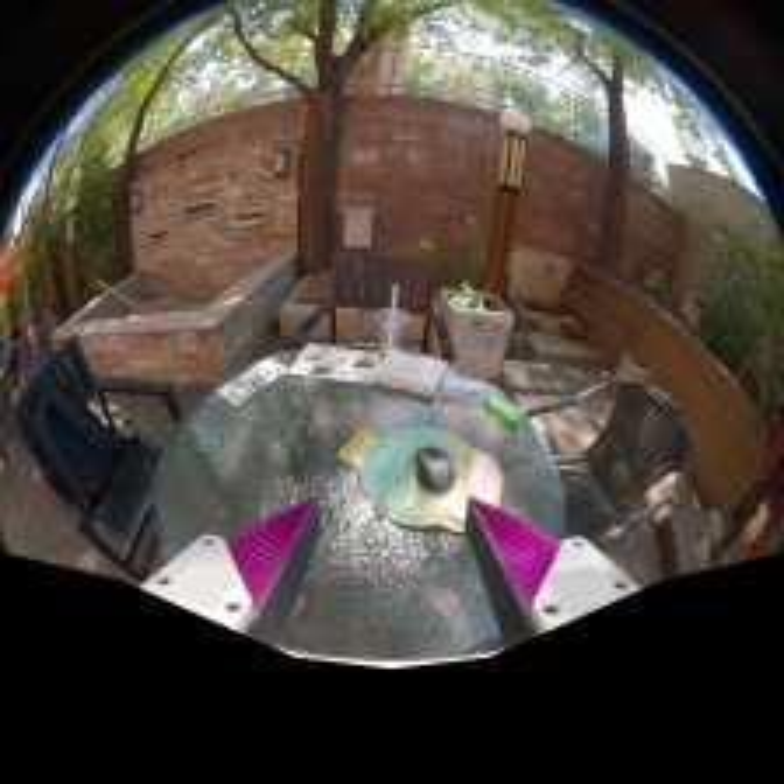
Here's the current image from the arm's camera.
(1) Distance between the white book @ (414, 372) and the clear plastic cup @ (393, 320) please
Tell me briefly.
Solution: approx 150 millimeters
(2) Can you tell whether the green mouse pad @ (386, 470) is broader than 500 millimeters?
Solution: no
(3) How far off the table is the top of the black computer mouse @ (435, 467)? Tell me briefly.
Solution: Its top is 37 millimeters up.
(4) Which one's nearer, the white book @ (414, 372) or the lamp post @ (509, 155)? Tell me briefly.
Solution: The white book is closer to the camera.
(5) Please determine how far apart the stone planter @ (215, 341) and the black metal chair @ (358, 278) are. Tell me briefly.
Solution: Around 986 millimeters.
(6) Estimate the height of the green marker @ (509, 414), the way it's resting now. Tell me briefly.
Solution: It's 17 millimeters tall.
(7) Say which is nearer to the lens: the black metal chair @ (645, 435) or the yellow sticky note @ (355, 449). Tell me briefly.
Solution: Closer: the yellow sticky note
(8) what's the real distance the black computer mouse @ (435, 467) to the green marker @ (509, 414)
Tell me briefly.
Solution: Looks like 255 millimeters.
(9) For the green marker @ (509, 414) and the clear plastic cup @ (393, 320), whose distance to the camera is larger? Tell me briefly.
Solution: I think the clear plastic cup.
